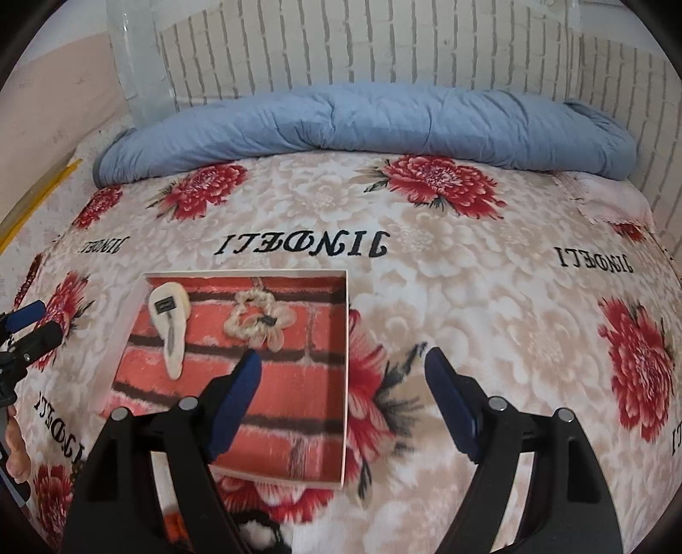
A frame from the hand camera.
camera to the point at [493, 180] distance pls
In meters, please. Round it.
0.52 meters
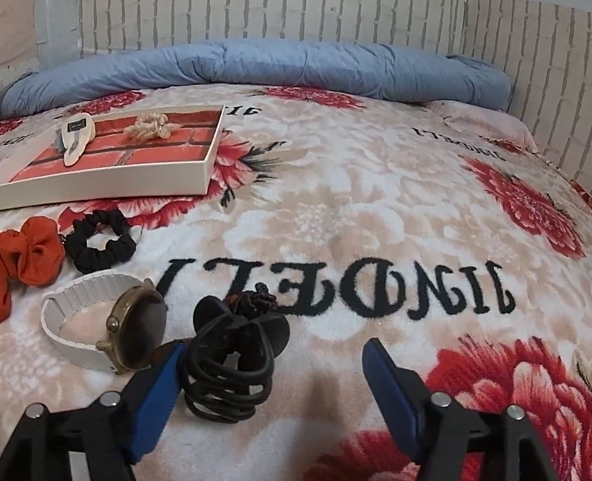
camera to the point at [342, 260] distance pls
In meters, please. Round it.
0.20 meters
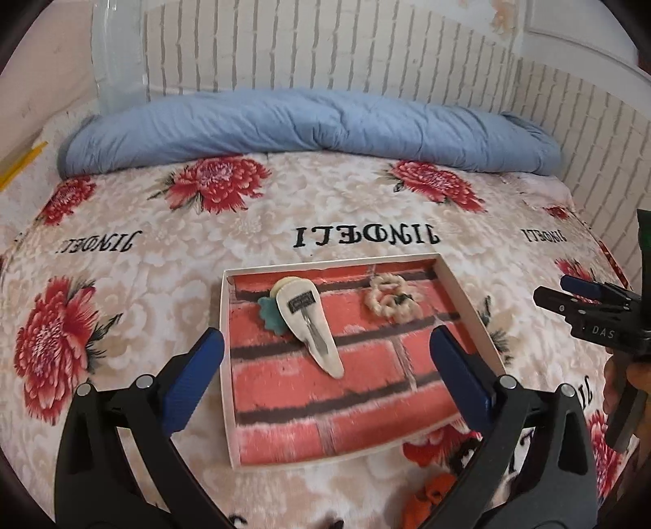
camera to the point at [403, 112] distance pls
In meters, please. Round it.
0.70 meters
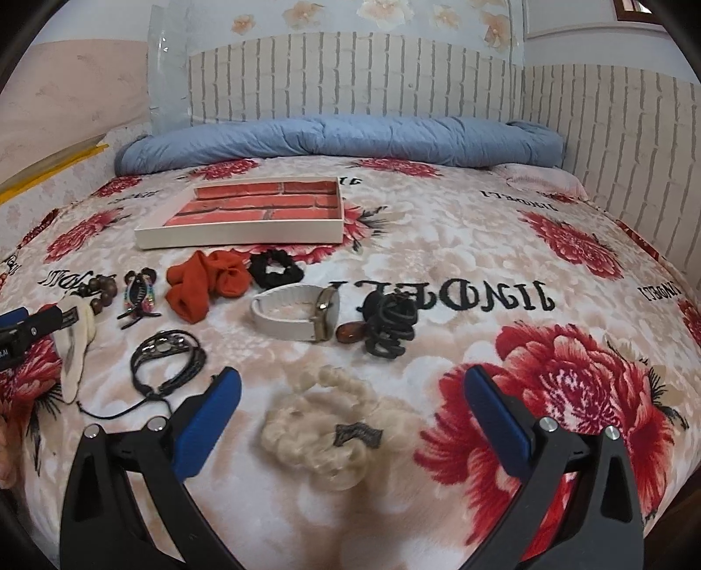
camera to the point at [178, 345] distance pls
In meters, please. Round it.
0.19 meters
